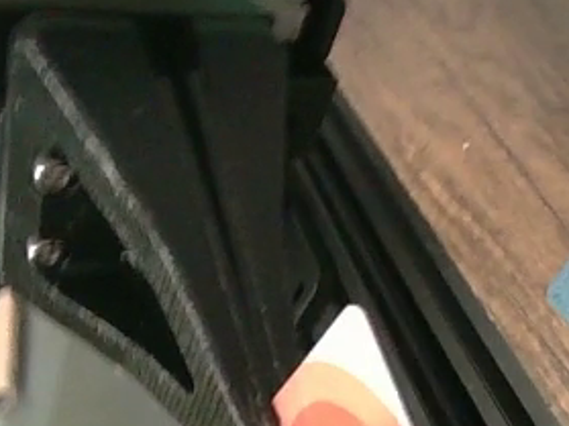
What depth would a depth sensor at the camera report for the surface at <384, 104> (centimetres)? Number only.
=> 35.9
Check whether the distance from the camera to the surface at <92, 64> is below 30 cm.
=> Yes
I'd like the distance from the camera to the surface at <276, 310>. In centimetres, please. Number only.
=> 13.4
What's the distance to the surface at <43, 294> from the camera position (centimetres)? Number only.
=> 16.6
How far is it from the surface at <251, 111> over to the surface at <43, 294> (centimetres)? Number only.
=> 5.7
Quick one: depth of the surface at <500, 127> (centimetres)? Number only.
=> 28.9
